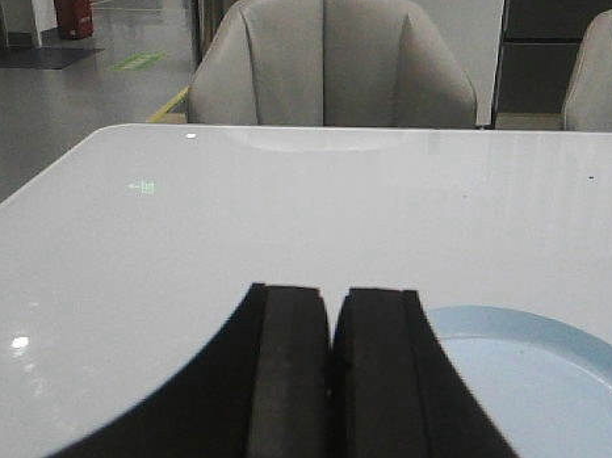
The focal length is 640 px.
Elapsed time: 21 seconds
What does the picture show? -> Dark gripper fingers are over a glossy white table with a pale blue round dish on it and padded chairs behind.
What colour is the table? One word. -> White
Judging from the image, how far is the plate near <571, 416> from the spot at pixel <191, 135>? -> Roughly 24.4 in
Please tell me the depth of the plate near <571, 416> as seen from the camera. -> Roughly 14.7 in
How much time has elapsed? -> 21 seconds have elapsed.
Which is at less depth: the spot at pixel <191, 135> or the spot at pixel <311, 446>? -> The spot at pixel <311, 446>
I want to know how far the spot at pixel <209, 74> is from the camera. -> Roughly 41.0 in
